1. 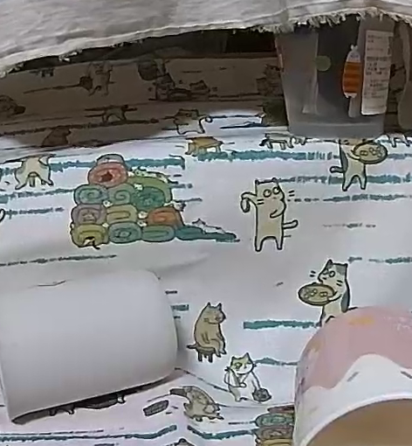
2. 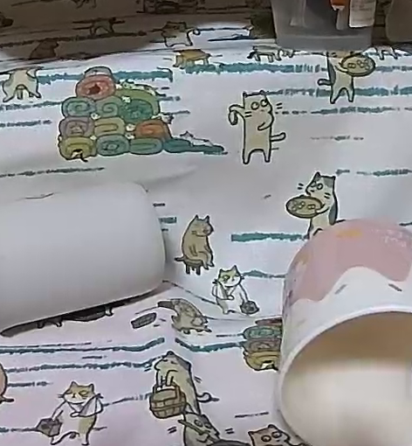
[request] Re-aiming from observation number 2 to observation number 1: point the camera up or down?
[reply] Up
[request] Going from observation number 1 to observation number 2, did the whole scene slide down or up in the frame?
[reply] Up
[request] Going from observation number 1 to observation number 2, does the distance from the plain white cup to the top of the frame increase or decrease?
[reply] Decrease
